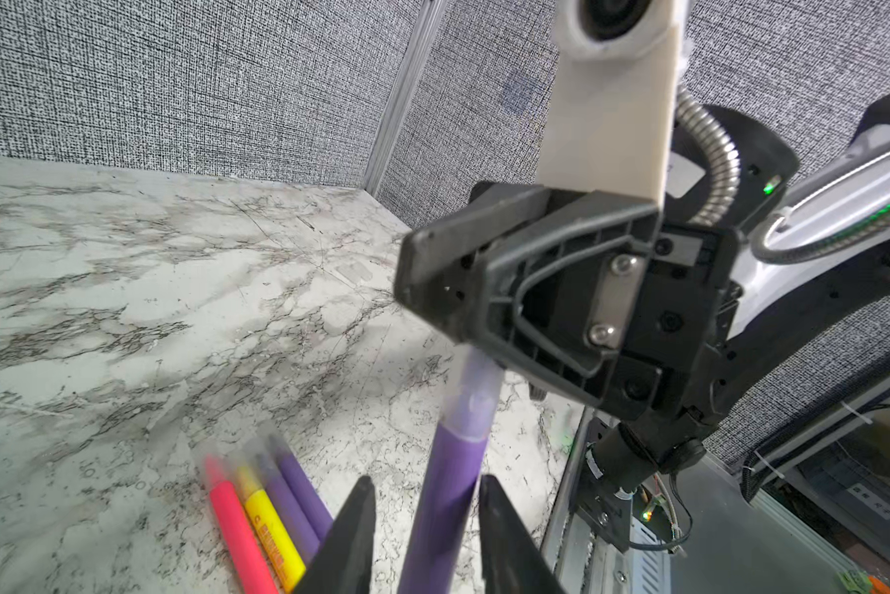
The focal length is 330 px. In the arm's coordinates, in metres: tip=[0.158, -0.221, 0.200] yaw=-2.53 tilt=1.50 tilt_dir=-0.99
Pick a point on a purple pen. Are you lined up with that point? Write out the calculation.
Purple pen: at (444, 493)
Spot straight below the gripper: (423, 489)
Offset right in the image ≈ 0.000 m
Offset up in the image ≈ -0.006 m
Image right, in the arm's axes = (cos(yaw), sin(yaw)) = (cos(-2.53), sin(-2.53)) = (-0.819, -0.574)
Image up, in the arm's axes = (-sin(yaw), cos(yaw)) = (0.574, -0.819)
Move = offset right × image right + offset up × image up = 0.000 × (-0.819, -0.574) + (-0.006) × (0.574, -0.819) = (-0.003, 0.005) m
Target = tip + move = (0.158, -0.221) + (-0.003, 0.005) = (0.155, -0.216) m
Length of the move = √((-0.003)² + 0.005²) = 0.006 m
Lined up (within 0.02 m)? 0.006 < 0.02, so yes
